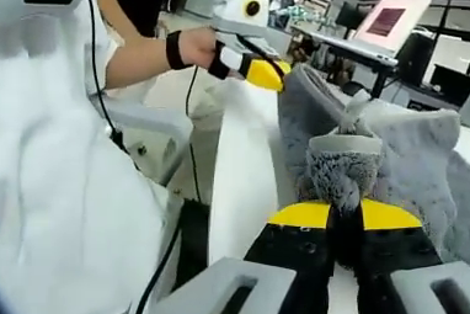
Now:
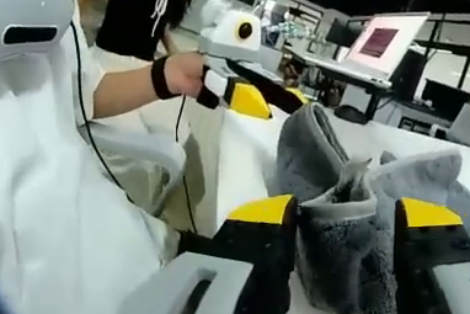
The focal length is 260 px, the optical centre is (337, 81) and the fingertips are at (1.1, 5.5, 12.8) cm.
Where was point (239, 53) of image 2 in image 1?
[247, 29]
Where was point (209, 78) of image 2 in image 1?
[225, 54]
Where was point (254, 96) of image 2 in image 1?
[268, 71]
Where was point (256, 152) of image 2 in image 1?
[262, 121]
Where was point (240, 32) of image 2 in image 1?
[248, 10]
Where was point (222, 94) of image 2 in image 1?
[237, 68]
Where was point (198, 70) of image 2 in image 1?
[211, 45]
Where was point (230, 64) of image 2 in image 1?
[240, 39]
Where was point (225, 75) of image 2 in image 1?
[240, 51]
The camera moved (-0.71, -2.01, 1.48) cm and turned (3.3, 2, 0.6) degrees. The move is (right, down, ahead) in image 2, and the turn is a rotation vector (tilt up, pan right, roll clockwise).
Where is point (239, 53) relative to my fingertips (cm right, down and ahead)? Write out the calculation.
Match in image 1: (247, 29)
Lens distortion: too large to triangulate
Estimated depth ≈ 31.5 cm
Right of the camera ≈ -12.6 cm
Down from the camera ≈ -3.6 cm
Offset = (right, down, depth) - fingertips = (-12.6, -3.6, 31.5) - (1.1, 5.5, 12.8) = (-13.7, -9.1, 18.7) cm
Is that point where the fingertips would close? no
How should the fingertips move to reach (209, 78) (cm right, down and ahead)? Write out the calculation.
Match in image 1: (225, 54)
Lens distortion: too large to triangulate
Estimated depth ≈ 26.0 cm
Right of the camera ≈ -14.0 cm
Down from the camera ≈ -0.4 cm
Offset = (right, down, depth) - fingertips = (-14.0, -0.4, 26.0) - (1.1, 5.5, 12.8) = (-15.1, -5.9, 13.2) cm
Is that point where the fingertips would close? no
